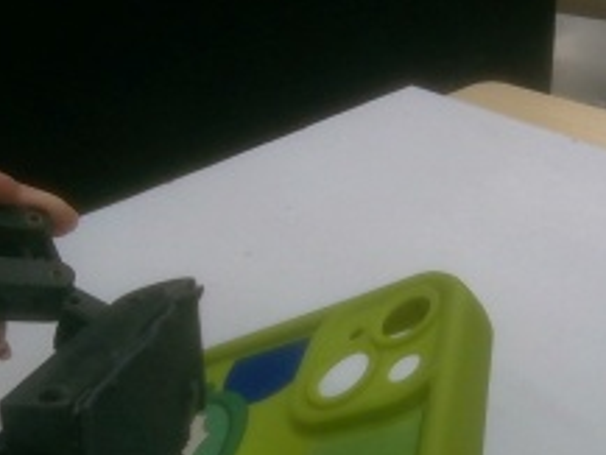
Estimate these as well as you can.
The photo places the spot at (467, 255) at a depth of 33.8 cm.
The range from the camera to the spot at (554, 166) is 40.4 cm.
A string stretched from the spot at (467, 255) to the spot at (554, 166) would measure 11.8 cm.
